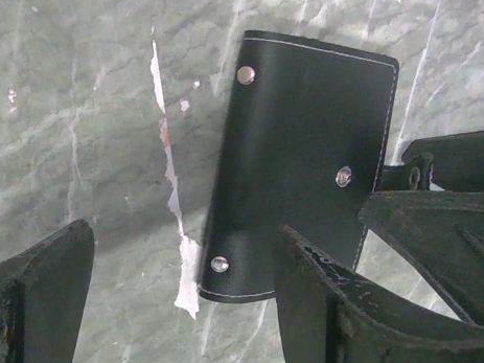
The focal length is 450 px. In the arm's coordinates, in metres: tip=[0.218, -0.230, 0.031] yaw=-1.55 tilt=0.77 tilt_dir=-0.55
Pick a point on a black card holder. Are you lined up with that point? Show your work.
Black card holder: pixel (313, 88)
Where the gripper would land, going straight down: (151, 207)
Error right in the image ≈ 0.060 m
Error up in the image ≈ 0.044 m
Image right, in the arm's axes = (cos(yaw), sin(yaw)) = (cos(-1.55), sin(-1.55)) = (0.021, -1.000)
Image up, in the arm's axes = (-sin(yaw), cos(yaw)) = (1.000, 0.021)
Move = error right × image right + error up × image up = 0.060 × (0.021, -1.000) + 0.044 × (1.000, 0.021) = (0.045, -0.059) m
Goal = tip + move = (0.218, -0.230) + (0.045, -0.059) = (0.263, -0.289) m
Length of the move = √(0.045² + (-0.059)²) = 0.074 m
Lined up (within 0.02 m)? 0.074 ≥ 0.02, so no
